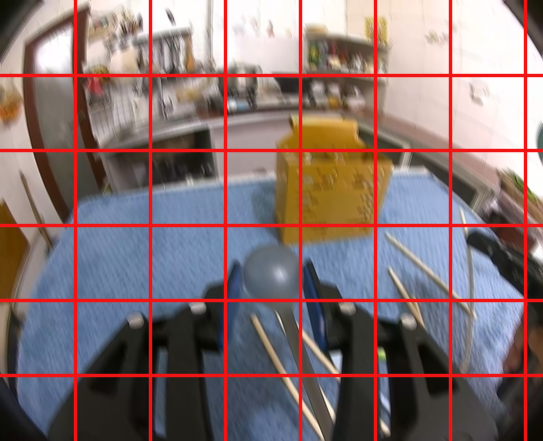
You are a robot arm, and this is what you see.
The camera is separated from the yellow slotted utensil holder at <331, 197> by 26.3 centimeters.
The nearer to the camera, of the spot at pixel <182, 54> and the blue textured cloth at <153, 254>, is the blue textured cloth at <153, 254>.
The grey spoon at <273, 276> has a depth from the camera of 11.3 centimeters.
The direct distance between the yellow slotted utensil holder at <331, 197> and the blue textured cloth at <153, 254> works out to 27.2 centimeters.
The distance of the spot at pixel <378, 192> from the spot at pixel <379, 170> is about 3.6 centimeters.
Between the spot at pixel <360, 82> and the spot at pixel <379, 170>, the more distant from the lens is the spot at pixel <360, 82>.
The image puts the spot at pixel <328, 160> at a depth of 30.6 centimeters.
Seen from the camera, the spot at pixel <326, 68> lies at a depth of 138.1 centimeters.
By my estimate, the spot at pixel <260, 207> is 38.0 centimeters from the camera.
